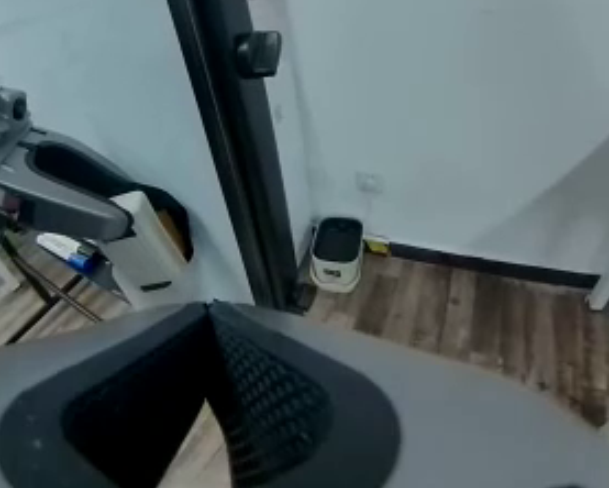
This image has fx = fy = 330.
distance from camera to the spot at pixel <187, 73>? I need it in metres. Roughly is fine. 0.17
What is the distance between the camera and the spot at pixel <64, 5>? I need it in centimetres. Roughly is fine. 16
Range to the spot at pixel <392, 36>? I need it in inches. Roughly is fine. 34
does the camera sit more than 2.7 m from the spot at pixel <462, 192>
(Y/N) N
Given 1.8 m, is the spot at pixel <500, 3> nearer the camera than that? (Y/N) Y
